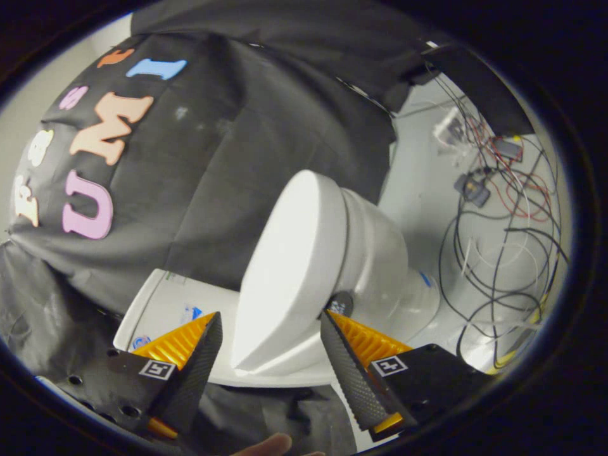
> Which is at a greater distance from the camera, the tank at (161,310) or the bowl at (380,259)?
The tank.
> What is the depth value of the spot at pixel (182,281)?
About 50.9 centimeters.
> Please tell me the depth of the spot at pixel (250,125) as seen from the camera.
The spot at pixel (250,125) sits about 70.0 centimeters away.
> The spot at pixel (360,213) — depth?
Maybe 26.1 centimeters.
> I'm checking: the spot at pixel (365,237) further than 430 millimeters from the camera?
No
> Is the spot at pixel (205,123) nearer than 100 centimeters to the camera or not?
Yes
